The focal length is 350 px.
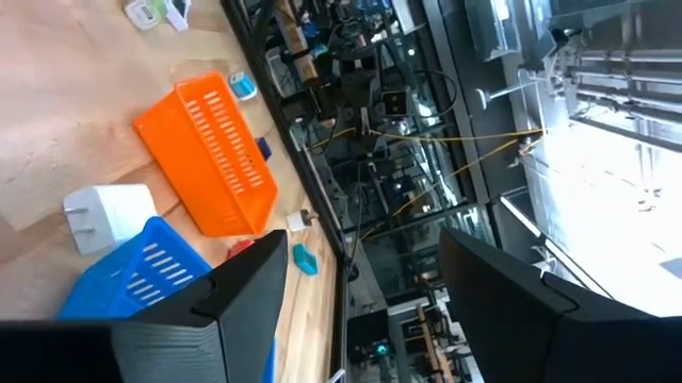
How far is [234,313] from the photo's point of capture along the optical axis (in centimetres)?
6.5

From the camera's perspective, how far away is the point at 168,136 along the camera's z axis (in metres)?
0.295

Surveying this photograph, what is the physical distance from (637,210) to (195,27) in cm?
353.4

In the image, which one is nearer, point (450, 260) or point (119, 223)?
point (450, 260)

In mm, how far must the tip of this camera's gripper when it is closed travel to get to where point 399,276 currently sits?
4742

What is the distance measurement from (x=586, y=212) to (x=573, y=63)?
1.426 metres

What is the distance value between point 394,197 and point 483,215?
1120 mm

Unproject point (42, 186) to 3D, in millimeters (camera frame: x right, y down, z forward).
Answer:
(-184, -1, 213)

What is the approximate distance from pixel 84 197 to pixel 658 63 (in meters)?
3.321

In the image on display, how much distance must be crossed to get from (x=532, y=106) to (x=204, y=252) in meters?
4.247

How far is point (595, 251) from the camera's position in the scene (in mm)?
3305

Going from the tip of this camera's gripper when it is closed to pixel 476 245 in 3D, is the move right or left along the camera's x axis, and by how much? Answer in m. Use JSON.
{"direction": "right", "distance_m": 0.025}

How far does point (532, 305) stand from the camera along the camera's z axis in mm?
64

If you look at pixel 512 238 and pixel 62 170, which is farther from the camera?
pixel 512 238

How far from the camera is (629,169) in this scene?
283.3cm

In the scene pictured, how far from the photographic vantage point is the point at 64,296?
8.04 inches

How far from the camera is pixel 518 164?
414.7 centimetres

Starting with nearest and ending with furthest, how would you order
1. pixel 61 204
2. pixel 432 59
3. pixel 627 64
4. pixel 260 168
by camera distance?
pixel 61 204 → pixel 260 168 → pixel 627 64 → pixel 432 59

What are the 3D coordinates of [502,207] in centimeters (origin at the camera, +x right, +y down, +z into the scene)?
(198.2, 24.6, 420.9)

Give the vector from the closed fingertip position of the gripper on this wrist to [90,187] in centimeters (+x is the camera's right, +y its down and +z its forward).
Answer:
(-16.6, -1.8, 10.5)

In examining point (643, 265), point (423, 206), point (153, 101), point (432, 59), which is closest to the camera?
point (153, 101)

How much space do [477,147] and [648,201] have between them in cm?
175.8

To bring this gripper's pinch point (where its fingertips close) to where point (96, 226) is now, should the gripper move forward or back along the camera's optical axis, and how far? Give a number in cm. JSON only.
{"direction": "forward", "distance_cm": 10.4}

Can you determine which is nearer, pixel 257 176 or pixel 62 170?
pixel 62 170

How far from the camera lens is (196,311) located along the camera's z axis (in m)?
0.060

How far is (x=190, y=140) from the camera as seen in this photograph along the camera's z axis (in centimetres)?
29.5

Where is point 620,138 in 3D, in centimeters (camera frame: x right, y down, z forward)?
(234.4, -40.7, 286.3)
